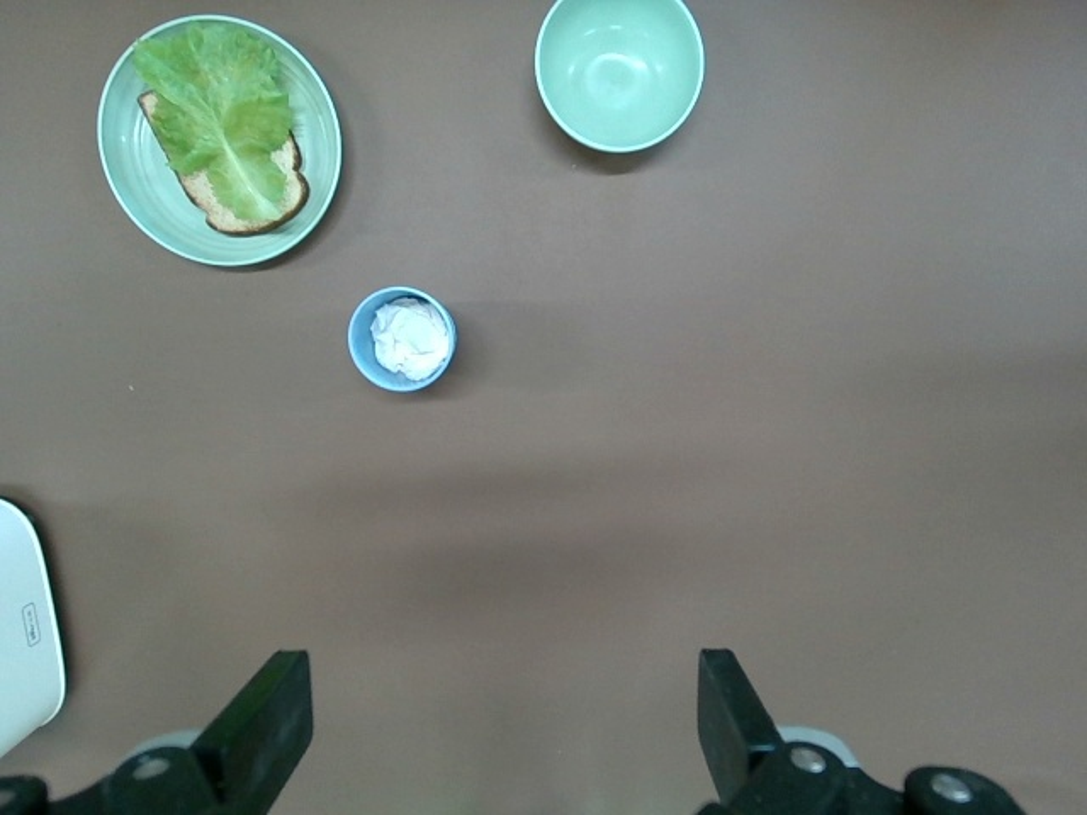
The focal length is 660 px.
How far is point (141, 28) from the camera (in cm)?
55.0
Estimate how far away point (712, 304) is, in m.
0.600
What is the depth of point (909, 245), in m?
0.597
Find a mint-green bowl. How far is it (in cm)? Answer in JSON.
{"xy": [620, 63], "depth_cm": 55.6}
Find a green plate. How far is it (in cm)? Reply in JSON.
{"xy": [145, 185], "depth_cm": 55.6}
